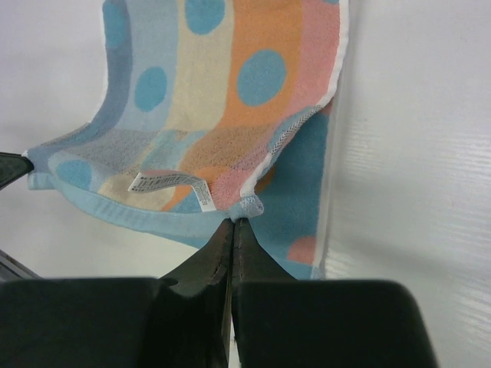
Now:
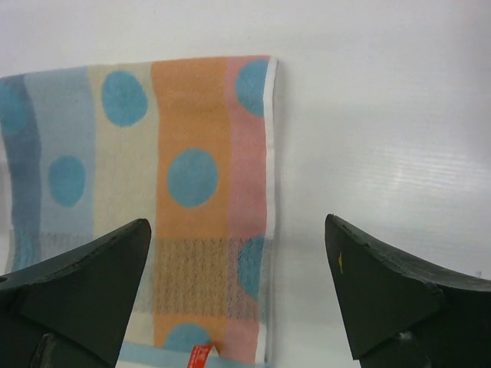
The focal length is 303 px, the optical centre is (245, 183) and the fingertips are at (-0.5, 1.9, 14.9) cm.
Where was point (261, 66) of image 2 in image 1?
out of view
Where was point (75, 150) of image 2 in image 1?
[160, 60]
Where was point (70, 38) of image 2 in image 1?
out of view
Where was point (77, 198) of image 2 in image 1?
[158, 103]
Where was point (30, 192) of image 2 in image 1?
[118, 99]
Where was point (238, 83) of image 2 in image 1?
out of view
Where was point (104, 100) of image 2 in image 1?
[187, 11]
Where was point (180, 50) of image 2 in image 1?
out of view
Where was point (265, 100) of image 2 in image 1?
out of view
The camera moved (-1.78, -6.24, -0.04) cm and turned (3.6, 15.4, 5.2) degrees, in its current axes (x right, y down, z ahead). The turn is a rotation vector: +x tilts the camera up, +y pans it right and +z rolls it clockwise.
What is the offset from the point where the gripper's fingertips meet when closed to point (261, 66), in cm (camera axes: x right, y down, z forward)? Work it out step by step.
Match in image 1: out of view, so can't triangulate
Depth ≈ 22.7 cm
Right of the camera = (x − centre x) × depth / focal length = (261 − 245) × 22.7 / 303 = 1.2 cm
Down from the camera = (y − centre y) × depth / focal length = (66 − 183) × 22.7 / 303 = -8.8 cm
Offset = (right, down, depth) − fingertips = (1.2, -8.8, 22.7) − (-0.5, 1.9, 14.9) = (1.7, -10.7, 7.8) cm
Between the fingers? no
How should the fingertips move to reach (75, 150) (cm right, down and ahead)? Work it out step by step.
Match in image 1: (160, 60)
Lens distortion: small
Corrected for the turn = (160, 60) rotated by (-3.6, -15.4, -5.2) degrees = (54, 81)
Parallax in y = 81 − 150 = -69 px
Pixels from centre = 81 − 183 = -102 px
Depth = (focal length × move down − pixels from centre × move ahead) / parallax = (303 × (-6.24) − (-102) × (-0.04)) / (-69) = (-1890.72 − 4.08) / (-69) = -1894.8 / (-69) = 27.5 cm
Right of the camera = (x − centre x) × depth / focal length = (75 − 245) × 27.5 / 303 = -15.4 cm
Down from the camera = (y − centre y) × depth / focal length = (150 − 183) × 27.5 / 303 = -3.0 cm
Offset = (right, down, depth) − fingertips = (-15.4, -3.0, 27.5) − (-0.5, 1.9, 14.9) = (-14.9, -4.9, 12.6) cm
Between the fingers? no
